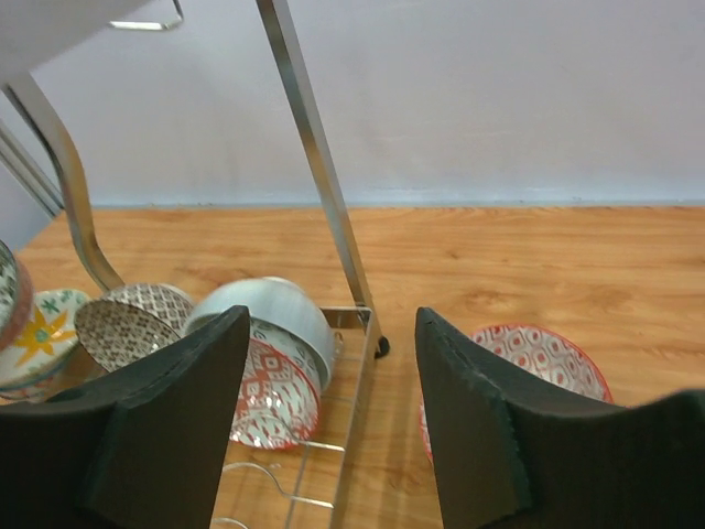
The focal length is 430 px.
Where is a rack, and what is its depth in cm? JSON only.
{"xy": [290, 487], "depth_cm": 34.7}
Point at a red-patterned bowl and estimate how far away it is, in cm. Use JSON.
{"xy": [532, 347], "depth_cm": 29.8}
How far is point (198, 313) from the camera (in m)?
0.308
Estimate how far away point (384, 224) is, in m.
0.561
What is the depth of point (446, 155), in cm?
54.3
